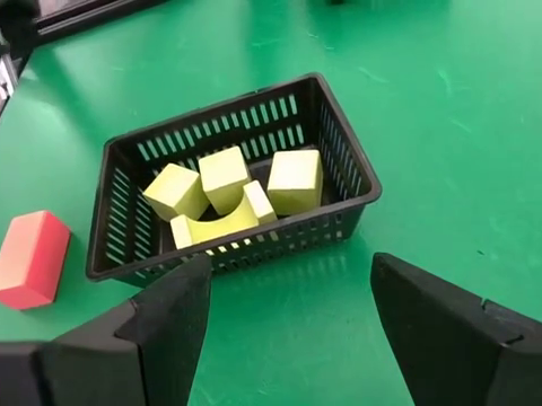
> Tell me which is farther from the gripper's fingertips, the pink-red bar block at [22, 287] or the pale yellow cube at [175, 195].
the pink-red bar block
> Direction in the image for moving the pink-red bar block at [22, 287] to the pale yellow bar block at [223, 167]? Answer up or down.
up
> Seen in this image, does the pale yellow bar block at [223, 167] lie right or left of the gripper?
left
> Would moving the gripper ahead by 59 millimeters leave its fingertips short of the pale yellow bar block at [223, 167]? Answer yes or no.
yes
